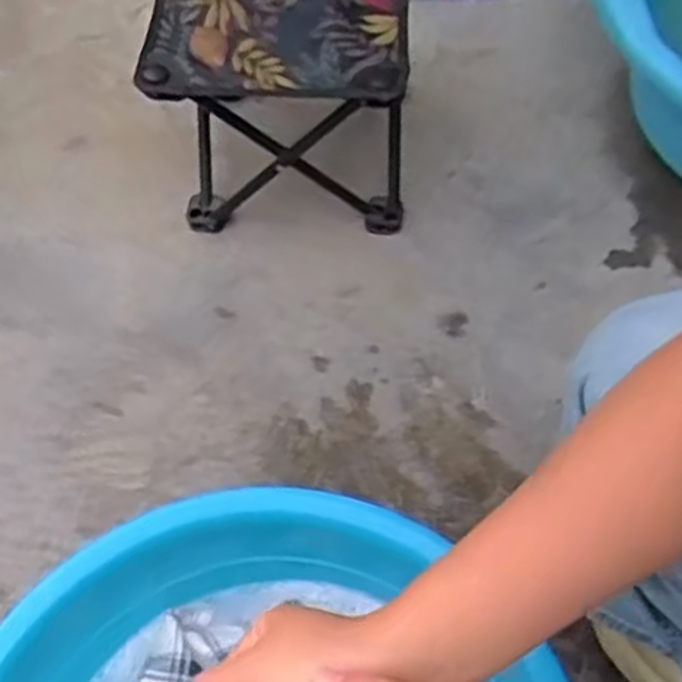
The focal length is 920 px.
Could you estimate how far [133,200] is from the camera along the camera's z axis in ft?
3.581

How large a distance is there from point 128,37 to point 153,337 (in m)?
0.509

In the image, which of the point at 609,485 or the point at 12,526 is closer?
the point at 609,485

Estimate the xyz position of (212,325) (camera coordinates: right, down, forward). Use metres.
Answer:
(-0.142, -0.017, 1.025)

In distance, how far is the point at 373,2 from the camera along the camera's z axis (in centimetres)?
97.5

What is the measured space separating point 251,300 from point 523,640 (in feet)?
2.239

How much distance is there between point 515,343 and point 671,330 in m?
0.510

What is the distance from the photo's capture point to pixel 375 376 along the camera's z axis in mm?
976

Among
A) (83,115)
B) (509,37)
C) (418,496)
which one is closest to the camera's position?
(418,496)

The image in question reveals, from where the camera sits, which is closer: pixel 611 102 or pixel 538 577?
pixel 538 577

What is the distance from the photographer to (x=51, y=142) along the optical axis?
1141mm

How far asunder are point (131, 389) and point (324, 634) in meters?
0.609

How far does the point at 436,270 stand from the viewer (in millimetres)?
1034

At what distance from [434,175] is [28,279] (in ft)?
1.590

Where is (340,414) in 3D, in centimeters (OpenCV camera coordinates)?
(-0.1, 7.6, 95.6)

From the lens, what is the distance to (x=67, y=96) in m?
1.184

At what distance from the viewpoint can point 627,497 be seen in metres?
0.405

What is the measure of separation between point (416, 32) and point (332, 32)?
383 mm

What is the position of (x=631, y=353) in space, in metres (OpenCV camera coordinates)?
(0.154, 0.007, 0.483)

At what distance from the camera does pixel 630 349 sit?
48.3 centimetres

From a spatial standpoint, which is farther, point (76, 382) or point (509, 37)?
point (509, 37)

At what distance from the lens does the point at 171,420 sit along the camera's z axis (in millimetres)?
960

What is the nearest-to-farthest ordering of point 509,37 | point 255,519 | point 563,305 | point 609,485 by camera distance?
point 609,485, point 255,519, point 563,305, point 509,37
